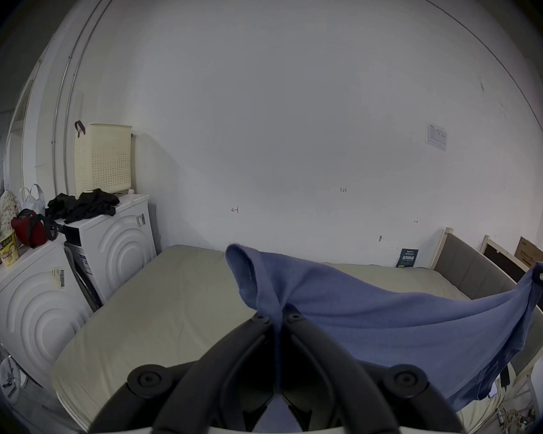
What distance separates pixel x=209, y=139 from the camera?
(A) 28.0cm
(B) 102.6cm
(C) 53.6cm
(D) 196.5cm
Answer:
(B)
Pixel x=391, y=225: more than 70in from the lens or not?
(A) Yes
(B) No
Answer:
(B)
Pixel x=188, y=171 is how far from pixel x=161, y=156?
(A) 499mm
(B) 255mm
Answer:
(B)
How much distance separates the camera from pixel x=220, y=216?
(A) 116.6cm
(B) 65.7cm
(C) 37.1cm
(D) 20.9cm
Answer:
(A)
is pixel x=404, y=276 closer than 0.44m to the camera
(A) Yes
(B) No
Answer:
(B)
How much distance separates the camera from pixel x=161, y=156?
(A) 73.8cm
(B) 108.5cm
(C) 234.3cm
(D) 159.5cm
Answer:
(B)
